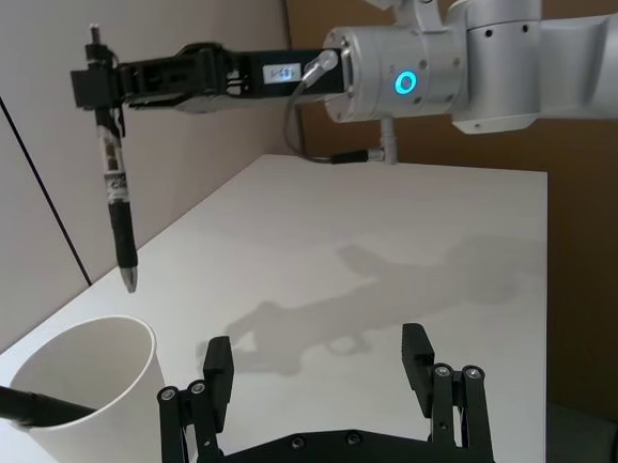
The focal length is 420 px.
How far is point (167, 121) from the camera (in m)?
0.623
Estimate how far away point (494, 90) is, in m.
0.265
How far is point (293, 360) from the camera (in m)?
0.386
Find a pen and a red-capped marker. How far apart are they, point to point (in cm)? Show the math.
Pen: pixel (113, 195), depth: about 23.0 cm
Red-capped marker: pixel (16, 404), depth: about 21.3 cm
Offset in the image plane: about 11.6 cm
Depth offset = 23.0 - 21.3 = 1.7 cm
Straight-line distance = sqrt(offset in the image plane^2 + depth offset^2) = sqrt(11.6^2 + 1.7^2) = 11.7 cm
